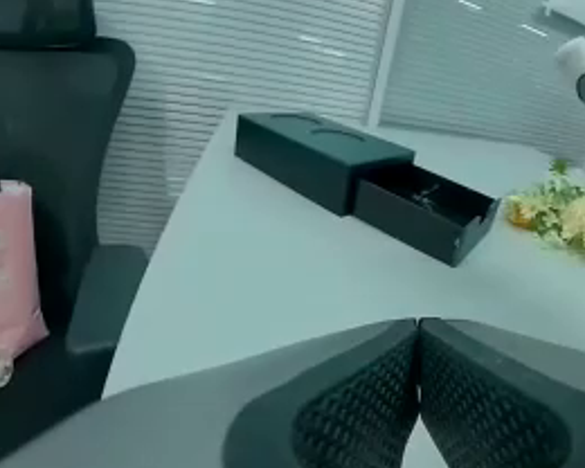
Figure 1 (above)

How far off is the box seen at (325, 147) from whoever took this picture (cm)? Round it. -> 43 cm
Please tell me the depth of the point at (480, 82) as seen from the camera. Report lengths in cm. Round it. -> 90 cm
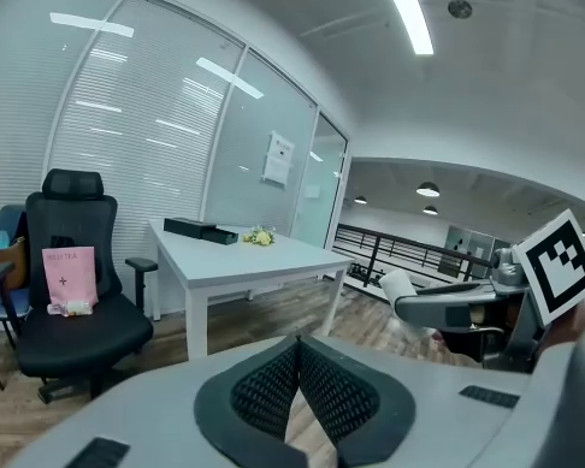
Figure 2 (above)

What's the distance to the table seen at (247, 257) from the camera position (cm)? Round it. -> 73 cm
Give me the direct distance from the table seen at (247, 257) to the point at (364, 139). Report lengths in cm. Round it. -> 334 cm
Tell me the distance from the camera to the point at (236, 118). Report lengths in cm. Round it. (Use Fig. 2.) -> 145 cm
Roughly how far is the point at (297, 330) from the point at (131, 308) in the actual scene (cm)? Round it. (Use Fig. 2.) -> 129 cm
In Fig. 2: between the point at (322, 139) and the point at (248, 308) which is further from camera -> the point at (322, 139)
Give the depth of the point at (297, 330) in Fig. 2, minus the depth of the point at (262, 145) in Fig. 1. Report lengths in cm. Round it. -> 99 cm
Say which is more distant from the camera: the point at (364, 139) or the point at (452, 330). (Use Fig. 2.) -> the point at (364, 139)
